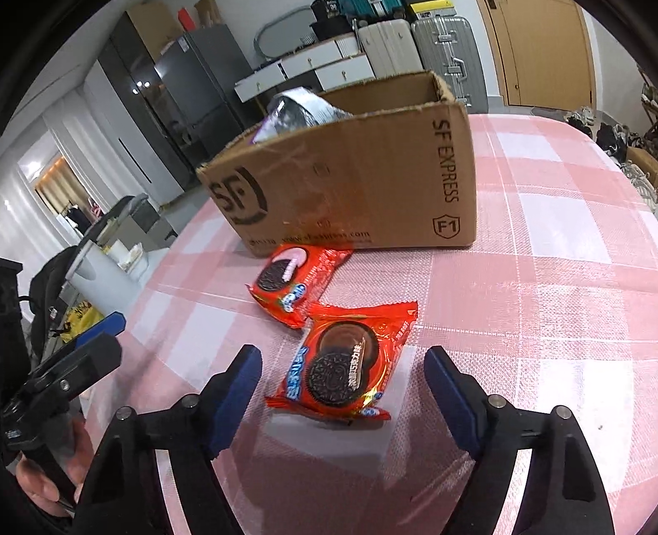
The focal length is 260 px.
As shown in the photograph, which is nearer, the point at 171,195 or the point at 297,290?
the point at 297,290

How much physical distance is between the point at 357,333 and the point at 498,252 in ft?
0.410

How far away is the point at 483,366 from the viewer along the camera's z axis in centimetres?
11.9

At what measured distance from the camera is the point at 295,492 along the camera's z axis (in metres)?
0.111

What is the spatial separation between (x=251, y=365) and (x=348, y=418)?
0.191 ft

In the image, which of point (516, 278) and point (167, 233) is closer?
point (516, 278)

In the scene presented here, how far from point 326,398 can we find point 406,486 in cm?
6.8

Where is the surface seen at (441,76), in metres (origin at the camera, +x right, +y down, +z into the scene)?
(0.709, -1.279, 1.217)

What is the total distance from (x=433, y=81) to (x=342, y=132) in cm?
18.4

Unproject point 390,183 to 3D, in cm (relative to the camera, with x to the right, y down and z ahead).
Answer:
(3.7, -5.3, 15.1)

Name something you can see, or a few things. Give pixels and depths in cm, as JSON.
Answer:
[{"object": "pink checked tablecloth", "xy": [559, 309], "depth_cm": 11.4}, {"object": "brown SF Express cardboard box", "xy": [364, 179], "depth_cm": 15.5}, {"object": "dark fridge", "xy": [197, 96], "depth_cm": 178.0}]

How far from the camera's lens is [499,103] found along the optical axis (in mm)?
1537

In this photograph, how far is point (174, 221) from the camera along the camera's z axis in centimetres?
257.9

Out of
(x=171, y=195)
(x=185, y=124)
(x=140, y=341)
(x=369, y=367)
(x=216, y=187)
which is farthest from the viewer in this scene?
(x=171, y=195)

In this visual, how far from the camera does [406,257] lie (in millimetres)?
194

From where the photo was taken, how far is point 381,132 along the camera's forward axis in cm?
12.6

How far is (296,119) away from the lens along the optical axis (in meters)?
0.200

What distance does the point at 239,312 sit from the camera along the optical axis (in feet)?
0.765
